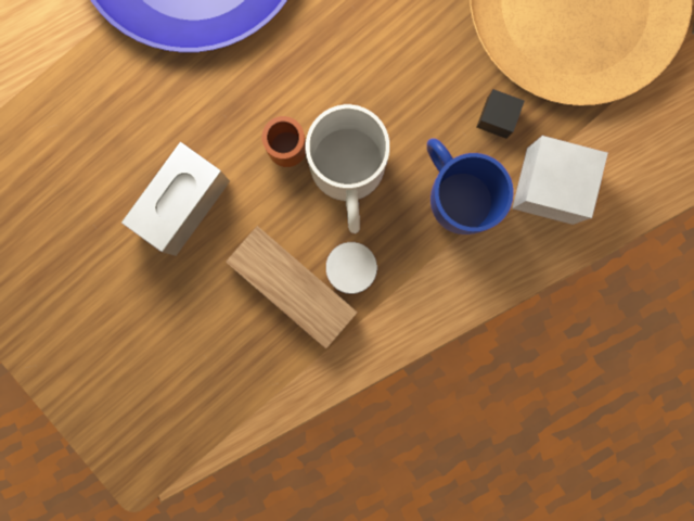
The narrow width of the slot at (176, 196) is 23 millimeters.
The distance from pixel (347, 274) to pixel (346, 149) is 125 millimeters.
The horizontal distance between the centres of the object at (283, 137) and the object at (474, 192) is 182 millimeters.
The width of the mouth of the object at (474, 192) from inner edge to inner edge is 64 millimeters.
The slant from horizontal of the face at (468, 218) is 0°.
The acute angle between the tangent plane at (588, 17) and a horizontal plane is 0°.
